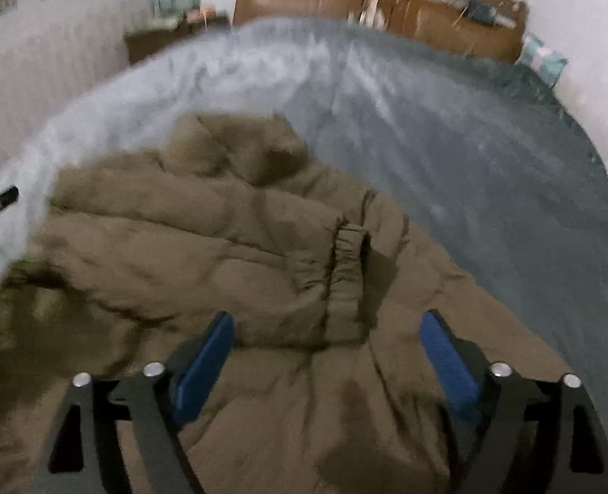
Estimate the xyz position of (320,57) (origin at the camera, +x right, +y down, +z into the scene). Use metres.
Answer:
(0.041, -0.600, 0.739)

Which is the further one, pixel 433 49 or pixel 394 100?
pixel 433 49

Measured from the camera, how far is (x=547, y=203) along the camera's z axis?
13.81 inches

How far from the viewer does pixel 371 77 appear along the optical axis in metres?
0.64

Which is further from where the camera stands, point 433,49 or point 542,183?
point 433,49

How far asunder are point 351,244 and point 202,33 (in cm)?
148.3

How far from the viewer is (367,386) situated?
6.76 inches

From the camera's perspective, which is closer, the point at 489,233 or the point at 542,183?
the point at 489,233

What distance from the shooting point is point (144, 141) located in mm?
416

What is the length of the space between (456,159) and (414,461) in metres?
0.45

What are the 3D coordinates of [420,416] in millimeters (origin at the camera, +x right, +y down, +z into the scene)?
(78, 120, 157)

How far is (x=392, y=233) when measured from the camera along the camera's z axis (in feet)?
0.87

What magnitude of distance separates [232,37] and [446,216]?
3.763 ft

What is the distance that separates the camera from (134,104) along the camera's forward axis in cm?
52.3

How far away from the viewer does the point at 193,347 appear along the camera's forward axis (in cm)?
8.9

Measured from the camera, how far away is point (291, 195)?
26.6 cm

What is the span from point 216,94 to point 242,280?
52.7cm
